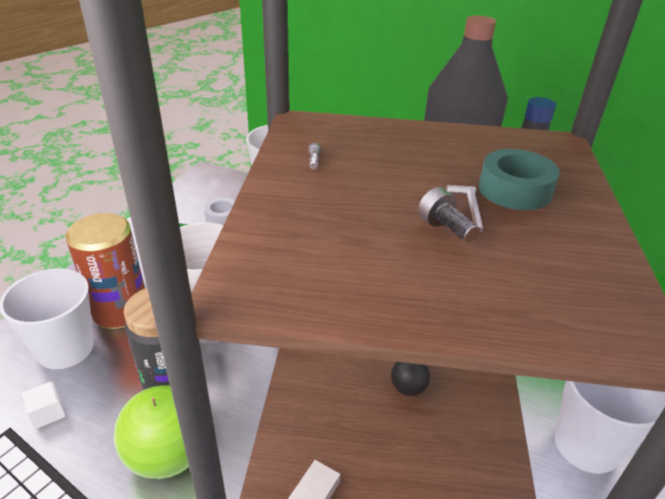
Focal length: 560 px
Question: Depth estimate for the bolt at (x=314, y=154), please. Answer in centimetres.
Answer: Roughly 41.3 cm.

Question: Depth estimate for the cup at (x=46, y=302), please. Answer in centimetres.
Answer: Roughly 61.8 cm.

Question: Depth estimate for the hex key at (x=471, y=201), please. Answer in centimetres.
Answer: Roughly 37.5 cm.

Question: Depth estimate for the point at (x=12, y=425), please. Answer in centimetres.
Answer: Roughly 54.6 cm.

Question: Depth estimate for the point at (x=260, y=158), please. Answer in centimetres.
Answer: Roughly 42.1 cm.

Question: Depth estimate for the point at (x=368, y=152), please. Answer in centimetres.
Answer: Roughly 43.4 cm.

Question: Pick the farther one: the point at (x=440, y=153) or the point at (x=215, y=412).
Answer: I think the point at (x=215, y=412).

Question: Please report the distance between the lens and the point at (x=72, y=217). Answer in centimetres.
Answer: 204.3 cm or so.

